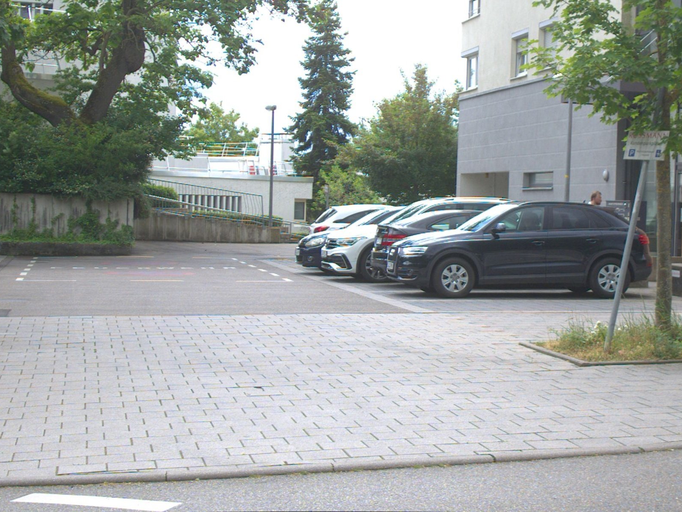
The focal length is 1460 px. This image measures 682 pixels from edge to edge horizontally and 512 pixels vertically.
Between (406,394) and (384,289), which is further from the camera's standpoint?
(384,289)

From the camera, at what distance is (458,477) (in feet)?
28.6

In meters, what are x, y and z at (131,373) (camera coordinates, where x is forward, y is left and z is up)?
(13.96, 2.01, -1.12)

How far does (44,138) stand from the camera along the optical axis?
1604 inches

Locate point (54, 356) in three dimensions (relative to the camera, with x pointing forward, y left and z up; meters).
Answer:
(15.34, 3.02, -1.05)

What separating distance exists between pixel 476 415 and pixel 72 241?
29070mm

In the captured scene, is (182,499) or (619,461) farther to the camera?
(619,461)

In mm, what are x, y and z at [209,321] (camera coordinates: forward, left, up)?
(18784, 1696, -836)

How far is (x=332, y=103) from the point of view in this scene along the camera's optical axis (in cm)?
7065

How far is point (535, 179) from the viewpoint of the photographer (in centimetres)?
4207

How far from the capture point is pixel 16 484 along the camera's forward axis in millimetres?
8779

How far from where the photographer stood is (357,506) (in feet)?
26.4

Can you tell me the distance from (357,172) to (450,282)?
3954cm

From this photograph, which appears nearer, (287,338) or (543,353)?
(543,353)

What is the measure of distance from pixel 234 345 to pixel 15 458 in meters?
6.48

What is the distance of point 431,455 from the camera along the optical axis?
930cm

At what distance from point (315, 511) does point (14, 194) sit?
3266 centimetres

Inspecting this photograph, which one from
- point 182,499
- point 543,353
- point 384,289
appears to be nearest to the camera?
point 182,499

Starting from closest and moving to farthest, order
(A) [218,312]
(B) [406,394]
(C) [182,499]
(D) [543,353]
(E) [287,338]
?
(C) [182,499], (B) [406,394], (D) [543,353], (E) [287,338], (A) [218,312]

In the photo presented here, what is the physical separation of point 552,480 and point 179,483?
221cm

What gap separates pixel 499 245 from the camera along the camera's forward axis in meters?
23.4

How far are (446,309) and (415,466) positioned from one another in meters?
12.2

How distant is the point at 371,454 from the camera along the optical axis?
30.8 ft
